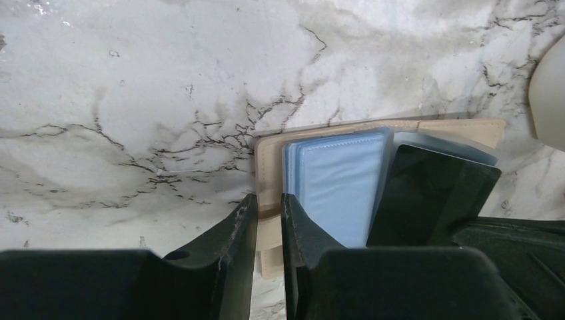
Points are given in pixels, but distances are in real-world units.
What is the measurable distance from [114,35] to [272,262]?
0.153m

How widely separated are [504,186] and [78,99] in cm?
32.1

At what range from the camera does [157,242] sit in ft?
0.519

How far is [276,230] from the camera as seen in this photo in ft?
0.579

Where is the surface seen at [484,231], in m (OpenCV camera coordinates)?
(0.114, 0.039, 0.163)

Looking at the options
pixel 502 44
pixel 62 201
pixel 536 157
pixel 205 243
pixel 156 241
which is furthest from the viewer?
pixel 536 157

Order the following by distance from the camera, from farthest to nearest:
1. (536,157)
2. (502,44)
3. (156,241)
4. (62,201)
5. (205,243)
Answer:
1. (536,157)
2. (502,44)
3. (156,241)
4. (62,201)
5. (205,243)

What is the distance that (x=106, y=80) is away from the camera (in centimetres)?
11.6

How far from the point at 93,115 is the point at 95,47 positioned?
0.028m

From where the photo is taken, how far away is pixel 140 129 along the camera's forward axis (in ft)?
0.423

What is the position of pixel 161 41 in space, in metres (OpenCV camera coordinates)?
(-0.050, -0.050, 0.117)

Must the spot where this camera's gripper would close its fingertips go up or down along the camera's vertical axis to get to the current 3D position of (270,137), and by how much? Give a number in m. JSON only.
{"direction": "up", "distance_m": 0.032}

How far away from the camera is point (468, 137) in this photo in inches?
7.67

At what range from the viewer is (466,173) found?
0.159 m

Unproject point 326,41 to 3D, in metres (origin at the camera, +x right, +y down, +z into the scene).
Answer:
(0.020, -0.060, 0.141)

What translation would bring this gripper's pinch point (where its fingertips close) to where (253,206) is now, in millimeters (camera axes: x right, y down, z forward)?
(-7, 0, -24)

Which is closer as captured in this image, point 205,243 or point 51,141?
point 205,243

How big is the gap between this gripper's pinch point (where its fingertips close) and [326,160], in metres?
0.039

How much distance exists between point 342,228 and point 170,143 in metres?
0.117

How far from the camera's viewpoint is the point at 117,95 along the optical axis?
12.0cm

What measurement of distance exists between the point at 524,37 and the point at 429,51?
78 mm

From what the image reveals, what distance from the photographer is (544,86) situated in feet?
0.634

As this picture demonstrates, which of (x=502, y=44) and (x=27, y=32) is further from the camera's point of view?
(x=502, y=44)

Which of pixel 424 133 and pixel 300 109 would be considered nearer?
pixel 300 109

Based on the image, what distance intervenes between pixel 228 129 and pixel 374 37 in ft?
0.293

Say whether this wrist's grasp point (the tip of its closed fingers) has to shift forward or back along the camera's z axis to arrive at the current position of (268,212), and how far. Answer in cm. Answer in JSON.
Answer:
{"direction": "forward", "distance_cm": 2.1}

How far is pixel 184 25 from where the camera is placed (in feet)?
0.384
